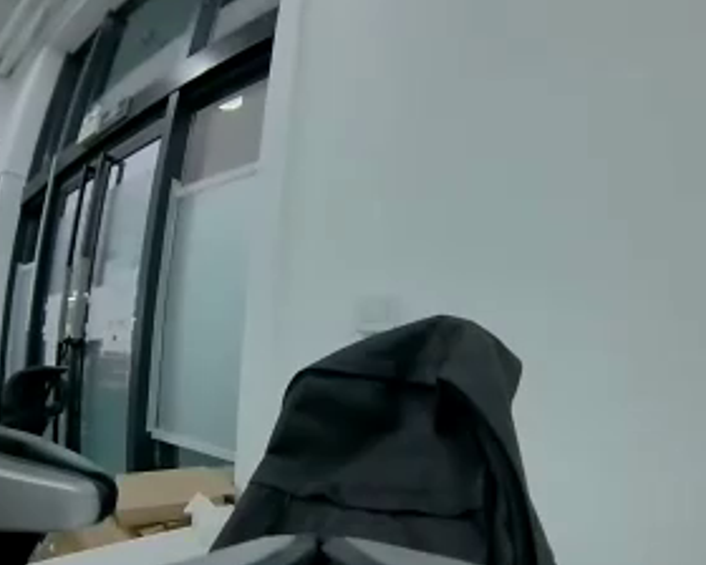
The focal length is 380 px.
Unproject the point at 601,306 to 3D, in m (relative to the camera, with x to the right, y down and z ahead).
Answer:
(0.447, 0.030, 0.635)

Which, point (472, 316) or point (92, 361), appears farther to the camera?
point (92, 361)

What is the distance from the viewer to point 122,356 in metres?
1.71

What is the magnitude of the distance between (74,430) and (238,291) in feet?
4.90

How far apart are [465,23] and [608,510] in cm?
110.6

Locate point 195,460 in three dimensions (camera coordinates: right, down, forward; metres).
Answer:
(-0.670, 0.748, 1.415)

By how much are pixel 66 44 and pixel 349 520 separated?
5092 millimetres

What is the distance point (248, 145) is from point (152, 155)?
2.445 ft

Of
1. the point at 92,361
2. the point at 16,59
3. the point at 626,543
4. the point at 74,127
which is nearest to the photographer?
the point at 626,543

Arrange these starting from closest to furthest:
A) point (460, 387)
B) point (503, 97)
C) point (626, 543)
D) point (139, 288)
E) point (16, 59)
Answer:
1. point (460, 387)
2. point (626, 543)
3. point (503, 97)
4. point (139, 288)
5. point (16, 59)

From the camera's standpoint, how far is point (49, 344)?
2.15m

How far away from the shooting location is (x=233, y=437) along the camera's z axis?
132.7 centimetres

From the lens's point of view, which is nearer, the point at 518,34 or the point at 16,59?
the point at 518,34

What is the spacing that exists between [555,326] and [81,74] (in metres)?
4.04

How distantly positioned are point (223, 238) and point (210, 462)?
0.95m

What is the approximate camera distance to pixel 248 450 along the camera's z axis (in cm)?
85.5

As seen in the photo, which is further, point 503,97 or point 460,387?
point 503,97

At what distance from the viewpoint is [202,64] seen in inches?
70.43

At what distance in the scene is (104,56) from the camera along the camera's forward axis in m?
2.94

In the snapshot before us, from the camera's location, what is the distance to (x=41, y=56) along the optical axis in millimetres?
3125

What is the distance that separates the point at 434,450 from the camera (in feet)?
0.84

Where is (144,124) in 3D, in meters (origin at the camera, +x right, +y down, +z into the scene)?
(-1.192, -0.973, 2.035)

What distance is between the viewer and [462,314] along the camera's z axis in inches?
29.32
